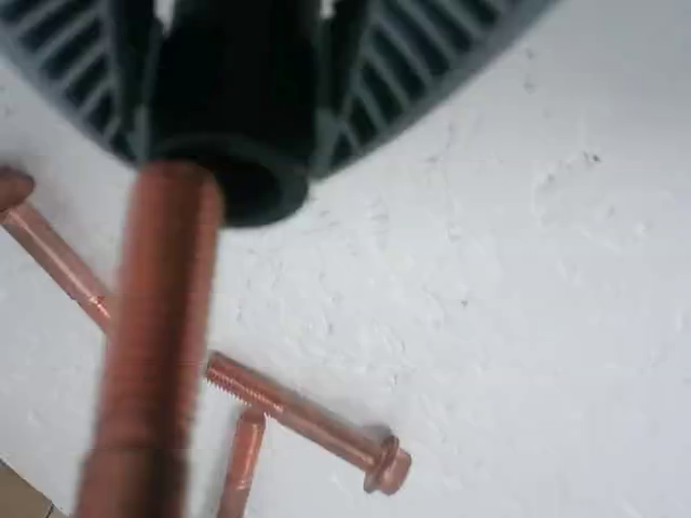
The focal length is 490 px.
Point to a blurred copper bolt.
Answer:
(157, 345)

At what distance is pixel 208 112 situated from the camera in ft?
0.278

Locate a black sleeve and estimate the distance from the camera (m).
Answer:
(232, 120), 0.085 m

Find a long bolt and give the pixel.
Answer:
(303, 414)

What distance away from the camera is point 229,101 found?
85 mm

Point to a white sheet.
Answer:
[518, 325]

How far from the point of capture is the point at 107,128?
3.84 inches
